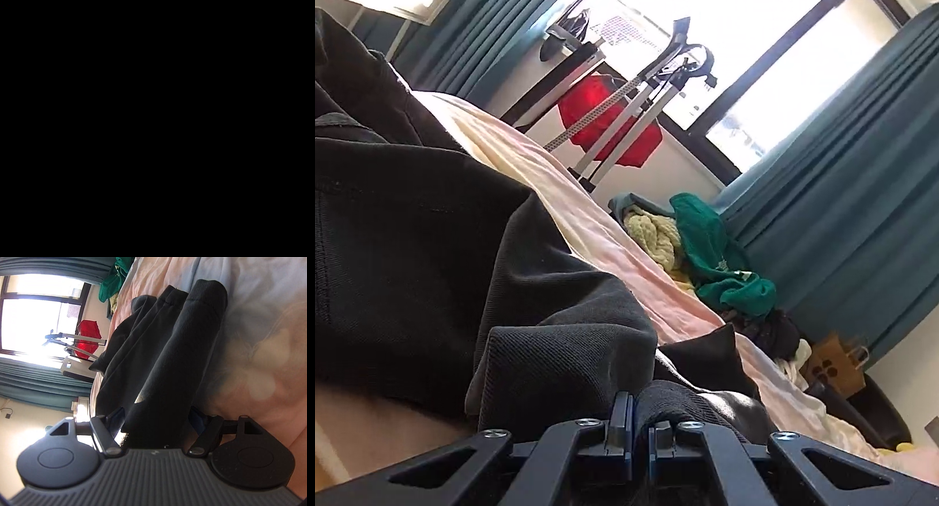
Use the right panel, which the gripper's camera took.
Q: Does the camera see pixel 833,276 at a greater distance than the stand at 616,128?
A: Yes.
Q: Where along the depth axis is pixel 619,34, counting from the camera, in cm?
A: Its depth is about 192 cm.
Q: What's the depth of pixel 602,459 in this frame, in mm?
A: Looks like 87 mm.
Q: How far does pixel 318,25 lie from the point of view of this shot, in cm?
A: The camera is 29 cm from pixel 318,25.
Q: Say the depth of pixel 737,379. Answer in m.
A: It's 0.50 m away.
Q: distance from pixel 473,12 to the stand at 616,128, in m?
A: It's about 0.96 m.
